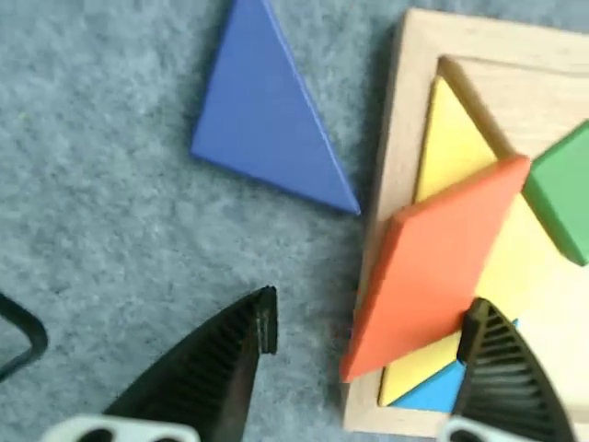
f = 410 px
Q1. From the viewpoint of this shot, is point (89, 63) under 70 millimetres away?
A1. nope

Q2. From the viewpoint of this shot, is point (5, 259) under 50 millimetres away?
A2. nope

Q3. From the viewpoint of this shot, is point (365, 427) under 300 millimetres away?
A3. yep

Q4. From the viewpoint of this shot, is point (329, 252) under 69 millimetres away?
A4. nope

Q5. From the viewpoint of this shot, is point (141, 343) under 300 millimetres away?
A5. yep

